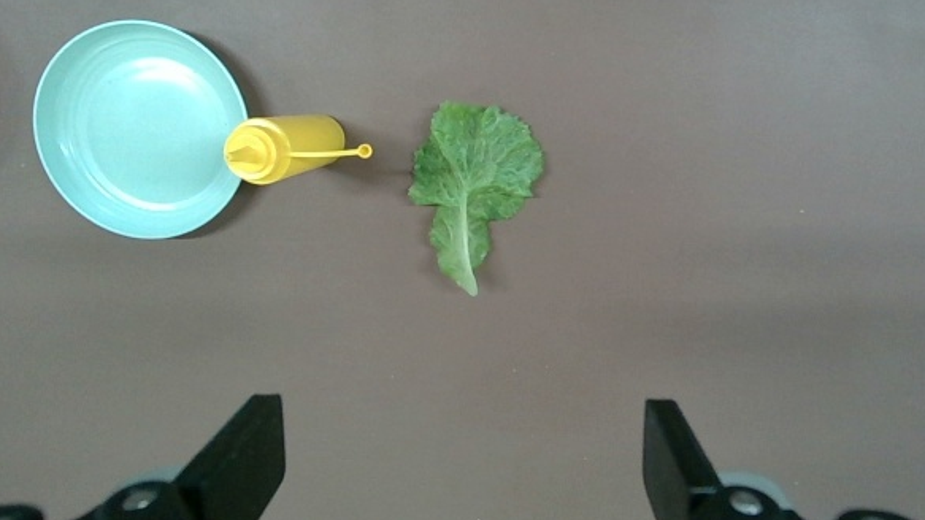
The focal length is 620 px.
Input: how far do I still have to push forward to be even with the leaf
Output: 40.6 centimeters.
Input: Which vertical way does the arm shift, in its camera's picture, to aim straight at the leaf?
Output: Up.
